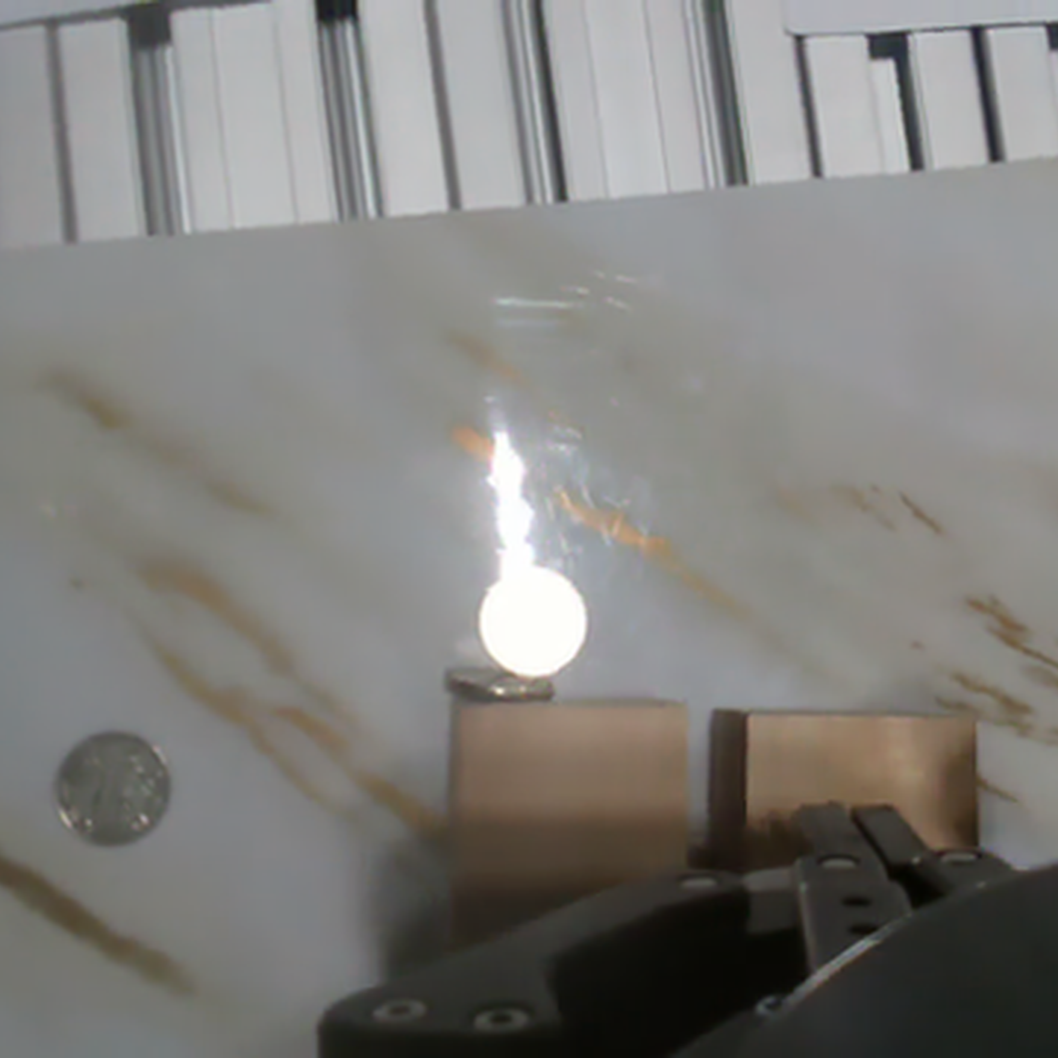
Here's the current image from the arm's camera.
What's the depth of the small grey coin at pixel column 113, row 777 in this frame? 30 centimetres.
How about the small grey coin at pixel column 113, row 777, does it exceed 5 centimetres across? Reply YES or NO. NO.
